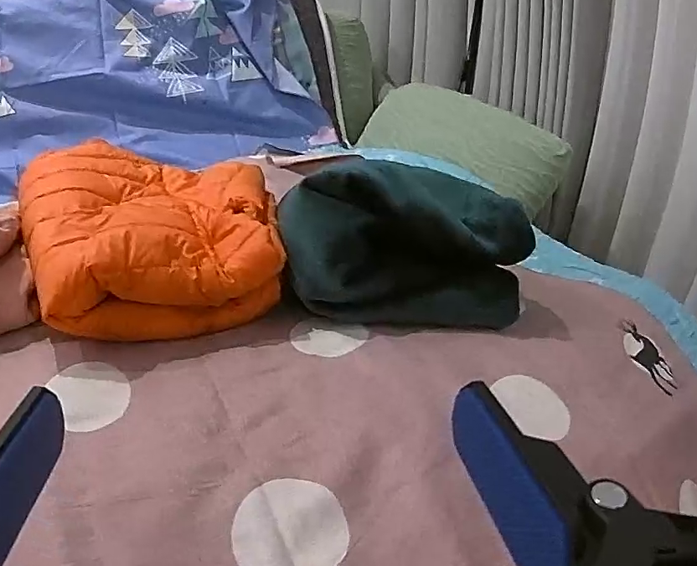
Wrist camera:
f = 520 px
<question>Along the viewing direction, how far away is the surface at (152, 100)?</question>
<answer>Around 40.5in.</answer>
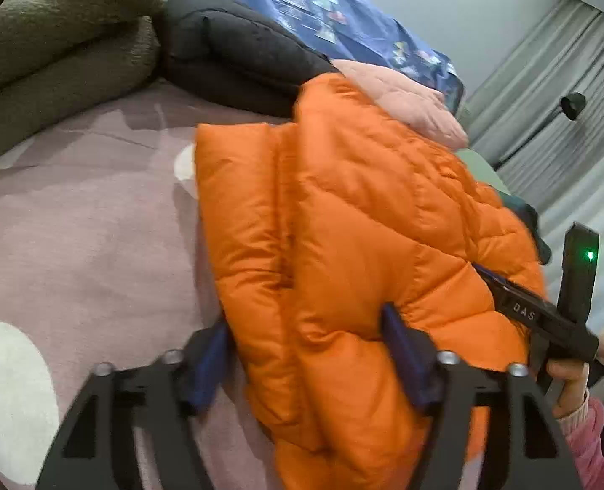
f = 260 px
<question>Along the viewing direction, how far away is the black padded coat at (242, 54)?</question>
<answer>Around 6.8in.</answer>
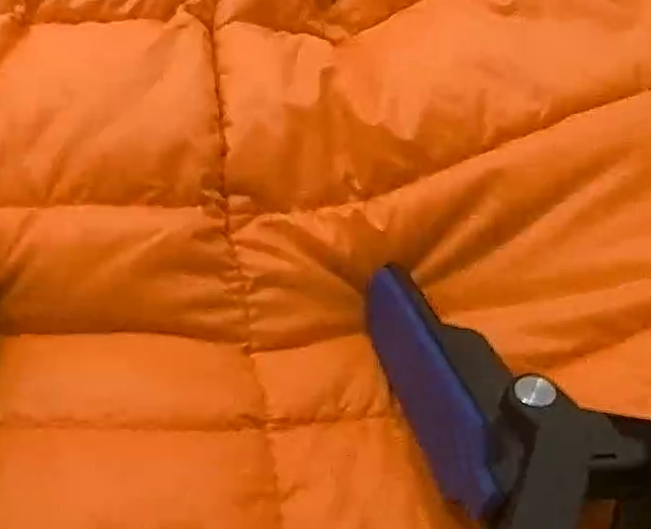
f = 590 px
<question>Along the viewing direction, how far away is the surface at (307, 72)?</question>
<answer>Around 5.0in.</answer>
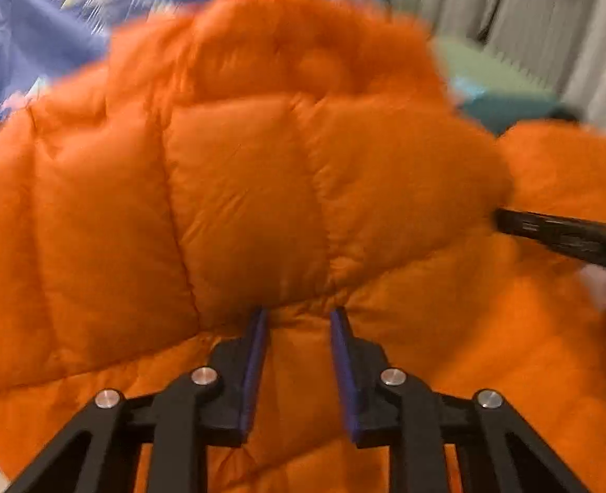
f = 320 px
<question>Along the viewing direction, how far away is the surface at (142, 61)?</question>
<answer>Around 4.8in.</answer>
